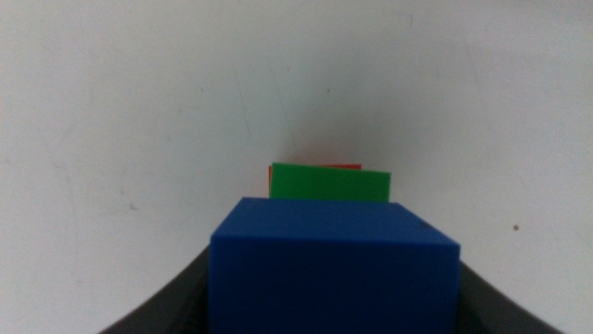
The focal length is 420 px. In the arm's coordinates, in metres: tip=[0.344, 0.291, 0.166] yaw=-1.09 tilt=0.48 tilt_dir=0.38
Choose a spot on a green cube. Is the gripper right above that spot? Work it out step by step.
Green cube: at (329, 182)
Going straight down, the gripper lands at: (316, 282)
Error right in the image ~ 0.011 m
Error up in the image ~ 0.034 m
Image right, in the arm's axes = (cos(yaw), sin(yaw)) = (cos(-1.09), sin(-1.09)) = (0.462, -0.887)
Image up, in the arm's axes = (-sin(yaw), cos(yaw)) = (0.887, 0.462)
Move = error right * image right + error up * image up = 0.011 * (0.462, -0.887) + 0.034 * (0.887, 0.462) = (0.035, 0.006) m
Goal = tip + move = (0.344, 0.291) + (0.035, 0.006) = (0.379, 0.297) m
Length of the move = sqrt(0.035**2 + 0.006**2) = 0.036 m
Lined up (within 0.02 m)? 0.036 >= 0.02, so no
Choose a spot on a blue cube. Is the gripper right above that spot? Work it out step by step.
Blue cube: at (334, 270)
Going straight down, the gripper lands at: (316, 282)
Error right in the image ~ 0.002 m
Error up in the image ~ 0.006 m
Image right, in the arm's axes = (cos(yaw), sin(yaw)) = (cos(-1.09), sin(-1.09)) = (0.462, -0.887)
Image up, in the arm's axes = (-sin(yaw), cos(yaw)) = (0.887, 0.462)
Move = error right * image right + error up * image up = 0.002 * (0.462, -0.887) + 0.006 * (0.887, 0.462) = (0.006, 0.001) m
Goal = tip + move = (0.344, 0.291) + (0.006, 0.001) = (0.350, 0.292) m
Length of the move = sqrt(0.006**2 + 0.001**2) = 0.006 m
Lined up (within 0.02 m)? 0.006 < 0.02, so yes
